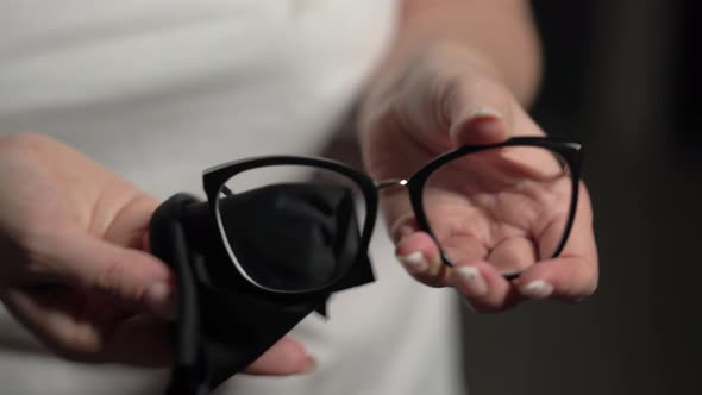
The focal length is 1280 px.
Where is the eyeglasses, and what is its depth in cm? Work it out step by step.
Pixel: (443, 201)
Edges: (218, 226), (575, 194)
Apparent size = sqrt((575 - 218)^2 + (226 - 194)^2) = 358 px
True size ≈ 13.1 cm
Distance from the camera = focal length * true size / apparent size = 1280 * 13.1 / 358 = 46.8 cm
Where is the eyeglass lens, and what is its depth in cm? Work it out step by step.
Pixel: (500, 206)
Edges: (426, 217), (571, 195)
Apparent size = sqrt((571 - 426)^2 + (217 - 195)^2) = 147 px
True size ≈ 5.5 cm
Distance from the camera = focal length * true size / apparent size = 1280 * 5.5 / 147 = 47.9 cm
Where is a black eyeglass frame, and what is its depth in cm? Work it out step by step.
Pixel: (374, 187)
Edges: (210, 205), (577, 176)
Apparent size = sqrt((577 - 210)^2 + (205 - 176)^2) = 368 px
True size ≈ 13.3 cm
Distance from the camera = focal length * true size / apparent size = 1280 * 13.3 / 368 = 46.3 cm
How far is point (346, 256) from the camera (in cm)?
44.7
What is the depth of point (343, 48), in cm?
54.8
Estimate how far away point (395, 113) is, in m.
0.507
